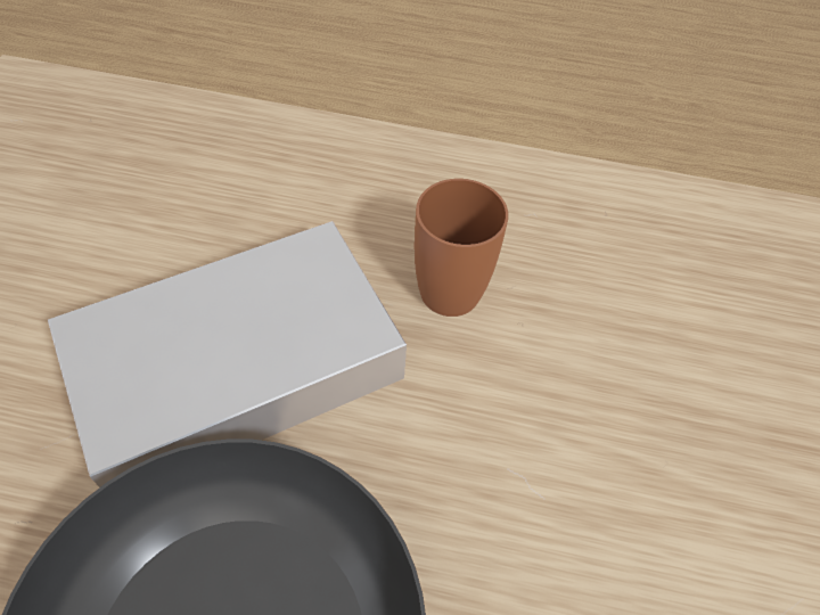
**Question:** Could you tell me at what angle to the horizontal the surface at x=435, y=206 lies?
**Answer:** 89 degrees.

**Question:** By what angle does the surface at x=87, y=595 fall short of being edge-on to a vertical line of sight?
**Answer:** 47 degrees.

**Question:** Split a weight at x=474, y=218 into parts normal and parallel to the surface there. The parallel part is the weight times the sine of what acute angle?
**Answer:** 88 degrees.

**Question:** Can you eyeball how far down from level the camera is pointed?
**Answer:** 55 degrees.

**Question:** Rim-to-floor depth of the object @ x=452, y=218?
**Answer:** 7.2 cm.

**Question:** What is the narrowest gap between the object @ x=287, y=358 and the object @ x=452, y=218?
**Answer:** 3.1 cm.

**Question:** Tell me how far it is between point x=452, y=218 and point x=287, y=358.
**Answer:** 13.5 cm.

